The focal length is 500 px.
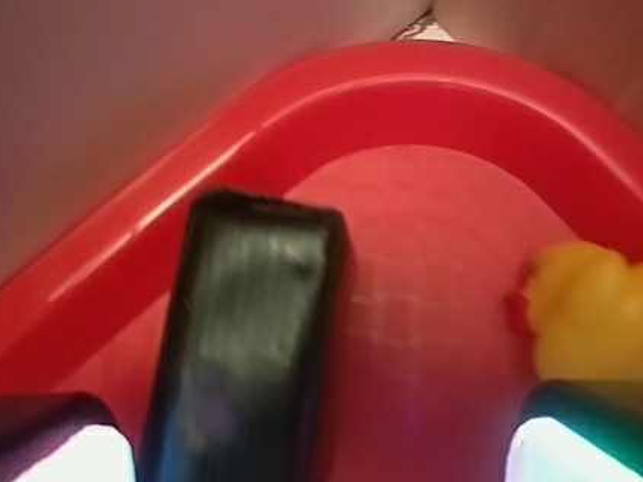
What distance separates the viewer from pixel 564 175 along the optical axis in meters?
0.108

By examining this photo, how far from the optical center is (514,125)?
10.8 cm

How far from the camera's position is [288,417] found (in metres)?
0.066

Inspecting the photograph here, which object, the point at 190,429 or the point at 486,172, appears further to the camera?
the point at 486,172

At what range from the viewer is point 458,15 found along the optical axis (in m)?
0.122

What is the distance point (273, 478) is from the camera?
64 mm

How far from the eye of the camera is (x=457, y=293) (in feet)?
0.366

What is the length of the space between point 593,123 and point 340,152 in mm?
54

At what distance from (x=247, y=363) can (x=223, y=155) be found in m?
0.046

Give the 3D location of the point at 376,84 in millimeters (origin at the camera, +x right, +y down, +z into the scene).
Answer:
(12, -33, 105)

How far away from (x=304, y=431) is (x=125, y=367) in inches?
2.13

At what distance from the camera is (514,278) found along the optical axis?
11.2cm

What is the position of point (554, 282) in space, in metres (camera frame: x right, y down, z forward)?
(0.044, 0.008, 0.094)

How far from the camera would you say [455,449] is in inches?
4.06

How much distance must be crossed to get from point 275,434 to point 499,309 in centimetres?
6.5

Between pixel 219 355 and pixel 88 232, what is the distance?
0.141ft

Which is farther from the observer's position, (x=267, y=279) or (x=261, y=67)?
(x=261, y=67)

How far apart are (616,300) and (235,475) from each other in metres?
0.067

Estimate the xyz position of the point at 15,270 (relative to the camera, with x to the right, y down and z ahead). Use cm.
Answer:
(-5.9, 0.6, 9.3)

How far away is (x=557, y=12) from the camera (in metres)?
0.098
